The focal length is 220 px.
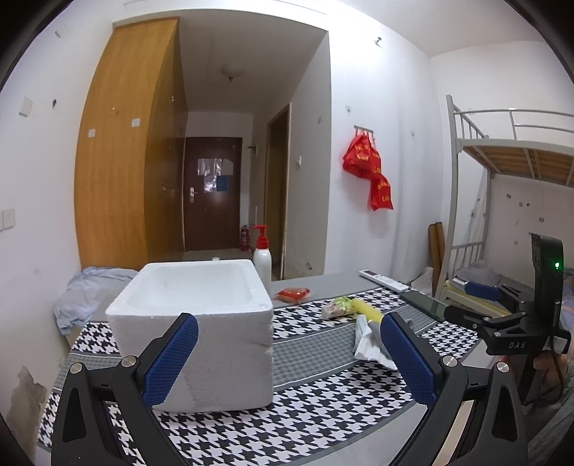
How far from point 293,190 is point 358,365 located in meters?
1.959

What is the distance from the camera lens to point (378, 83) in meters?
1.452

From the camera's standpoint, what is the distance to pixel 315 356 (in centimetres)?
35.7

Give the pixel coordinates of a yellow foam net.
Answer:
(366, 310)

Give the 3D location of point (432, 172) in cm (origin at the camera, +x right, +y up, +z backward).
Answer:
(157.9, 84.2, -194.7)

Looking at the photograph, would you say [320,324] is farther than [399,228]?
No

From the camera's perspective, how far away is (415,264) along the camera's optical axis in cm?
212.6

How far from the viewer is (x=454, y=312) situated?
0.165 m

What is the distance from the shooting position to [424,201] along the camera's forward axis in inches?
77.76

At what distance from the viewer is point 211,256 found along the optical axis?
11.336ft

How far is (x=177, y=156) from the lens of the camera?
267.0 centimetres

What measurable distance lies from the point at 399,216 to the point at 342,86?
1.256 metres

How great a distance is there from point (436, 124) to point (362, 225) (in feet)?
5.571

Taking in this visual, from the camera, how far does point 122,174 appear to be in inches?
42.02

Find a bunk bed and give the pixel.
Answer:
[485, 206]

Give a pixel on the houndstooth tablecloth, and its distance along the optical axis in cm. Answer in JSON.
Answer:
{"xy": [323, 416], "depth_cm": 22.9}

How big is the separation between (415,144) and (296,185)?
130.9 cm

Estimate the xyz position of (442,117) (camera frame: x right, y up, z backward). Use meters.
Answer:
(1.862, 1.600, -1.823)

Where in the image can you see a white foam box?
(201, 323)

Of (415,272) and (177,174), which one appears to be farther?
(177,174)

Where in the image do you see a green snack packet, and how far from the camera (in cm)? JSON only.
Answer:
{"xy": [335, 308], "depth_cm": 47.5}

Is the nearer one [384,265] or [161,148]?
[161,148]
